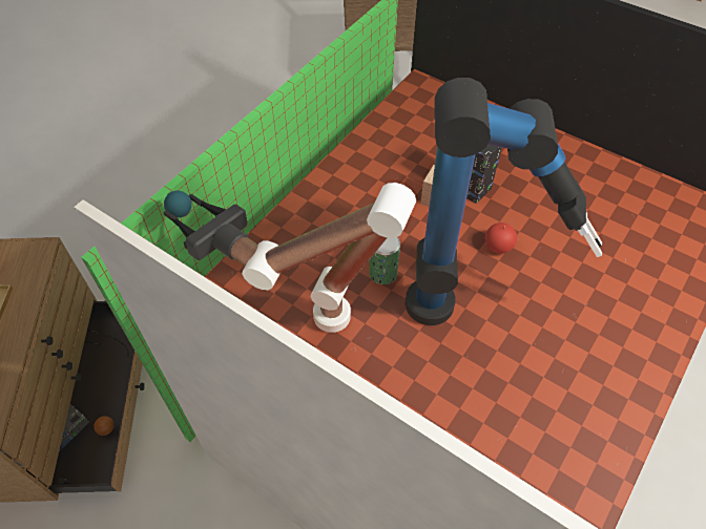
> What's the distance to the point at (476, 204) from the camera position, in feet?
Roughly 5.4 feet from the viewpoint.
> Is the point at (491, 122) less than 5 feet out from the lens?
Yes
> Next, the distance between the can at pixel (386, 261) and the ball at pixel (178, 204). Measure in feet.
They're about 1.5 feet apart.
